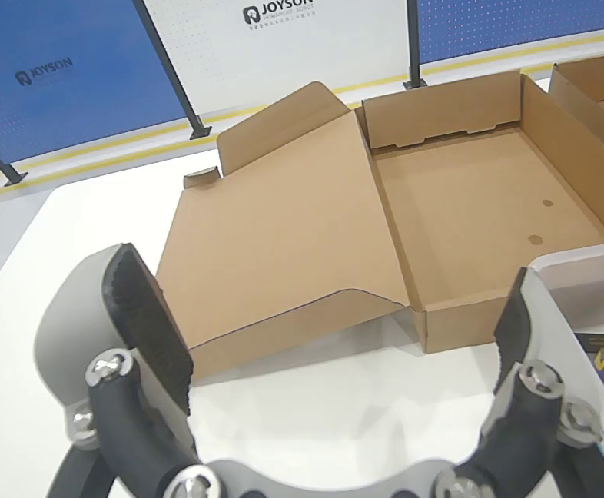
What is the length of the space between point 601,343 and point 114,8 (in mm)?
2630

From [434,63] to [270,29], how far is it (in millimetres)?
1056

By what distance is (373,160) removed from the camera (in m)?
0.486

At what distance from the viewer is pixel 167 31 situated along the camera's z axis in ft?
7.082

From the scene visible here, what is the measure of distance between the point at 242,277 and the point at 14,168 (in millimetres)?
3277

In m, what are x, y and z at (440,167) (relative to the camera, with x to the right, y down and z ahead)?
(0.172, -0.100, 0.443)

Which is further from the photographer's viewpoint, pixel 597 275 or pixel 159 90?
pixel 159 90

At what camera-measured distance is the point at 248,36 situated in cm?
218.1

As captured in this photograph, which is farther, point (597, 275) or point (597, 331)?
point (597, 331)

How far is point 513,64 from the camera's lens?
2.181 meters

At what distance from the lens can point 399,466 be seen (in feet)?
0.814

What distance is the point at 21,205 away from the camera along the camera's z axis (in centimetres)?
244.5

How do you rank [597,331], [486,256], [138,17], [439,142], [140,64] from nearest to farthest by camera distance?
[597,331] → [486,256] → [439,142] → [138,17] → [140,64]

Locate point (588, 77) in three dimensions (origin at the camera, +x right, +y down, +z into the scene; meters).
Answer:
(0.375, -0.227, 0.442)

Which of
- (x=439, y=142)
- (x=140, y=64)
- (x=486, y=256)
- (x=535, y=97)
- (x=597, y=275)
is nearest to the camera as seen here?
(x=597, y=275)

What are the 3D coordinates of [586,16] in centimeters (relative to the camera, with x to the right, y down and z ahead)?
(175.4, -144.6, 205.0)

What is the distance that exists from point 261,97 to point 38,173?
1.752 m

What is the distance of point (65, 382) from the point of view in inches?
3.67

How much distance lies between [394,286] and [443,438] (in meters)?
0.113

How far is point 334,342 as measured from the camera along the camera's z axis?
325 millimetres

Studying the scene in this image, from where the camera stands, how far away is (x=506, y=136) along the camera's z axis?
452 mm

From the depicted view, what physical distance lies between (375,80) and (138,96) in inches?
61.19

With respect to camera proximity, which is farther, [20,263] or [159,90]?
[159,90]
